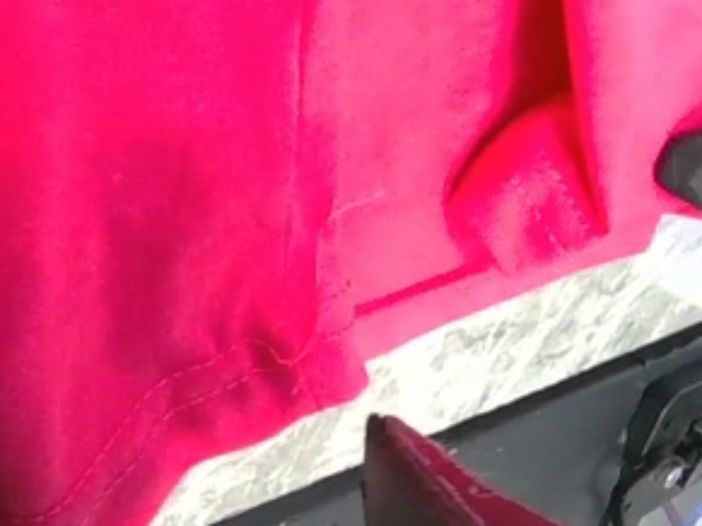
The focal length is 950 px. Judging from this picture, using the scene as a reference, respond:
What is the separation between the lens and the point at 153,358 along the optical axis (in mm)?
140

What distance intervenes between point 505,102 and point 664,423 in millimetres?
210

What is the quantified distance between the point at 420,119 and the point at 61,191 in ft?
0.28

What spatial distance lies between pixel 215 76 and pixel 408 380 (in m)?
0.12

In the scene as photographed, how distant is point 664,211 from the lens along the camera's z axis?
235 millimetres

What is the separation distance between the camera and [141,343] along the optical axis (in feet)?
0.45

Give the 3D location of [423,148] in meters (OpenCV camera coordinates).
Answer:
(0.013, -0.022, 0.188)

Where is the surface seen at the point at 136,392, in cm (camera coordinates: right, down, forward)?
(-3.2, 1.9, 13.9)

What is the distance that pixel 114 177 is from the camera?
125 millimetres

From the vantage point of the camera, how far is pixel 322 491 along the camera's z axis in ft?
0.75

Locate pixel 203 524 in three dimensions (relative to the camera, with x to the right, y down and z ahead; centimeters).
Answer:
(-3.2, 5.7, 20.0)

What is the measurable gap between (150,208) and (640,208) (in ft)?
0.42

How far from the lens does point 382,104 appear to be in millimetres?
176

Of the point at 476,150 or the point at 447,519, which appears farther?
the point at 476,150

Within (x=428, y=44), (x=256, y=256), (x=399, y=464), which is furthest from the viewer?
(x=428, y=44)

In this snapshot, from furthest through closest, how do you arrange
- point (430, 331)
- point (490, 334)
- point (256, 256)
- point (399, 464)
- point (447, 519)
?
1. point (490, 334)
2. point (430, 331)
3. point (256, 256)
4. point (399, 464)
5. point (447, 519)

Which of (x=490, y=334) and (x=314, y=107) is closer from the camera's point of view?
(x=314, y=107)

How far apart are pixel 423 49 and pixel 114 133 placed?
7.2 cm

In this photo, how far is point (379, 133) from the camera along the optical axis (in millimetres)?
179

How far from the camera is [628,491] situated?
1.213 feet

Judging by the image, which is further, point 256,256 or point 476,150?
point 476,150

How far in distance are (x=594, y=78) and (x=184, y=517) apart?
0.12 metres

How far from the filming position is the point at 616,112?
0.20 m
